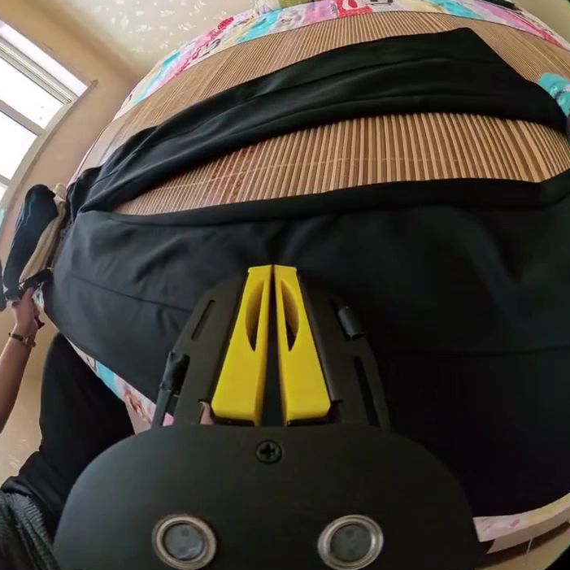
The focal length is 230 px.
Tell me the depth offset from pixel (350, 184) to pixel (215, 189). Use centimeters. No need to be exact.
8 cm.

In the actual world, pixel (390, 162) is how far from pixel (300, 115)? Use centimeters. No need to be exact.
It's about 15 cm.

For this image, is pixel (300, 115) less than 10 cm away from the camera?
Nope

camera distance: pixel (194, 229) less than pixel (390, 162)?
Nope

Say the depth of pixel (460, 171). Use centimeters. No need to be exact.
18 cm, roughly.

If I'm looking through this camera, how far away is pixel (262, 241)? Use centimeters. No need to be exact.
I'd estimate 23 cm.

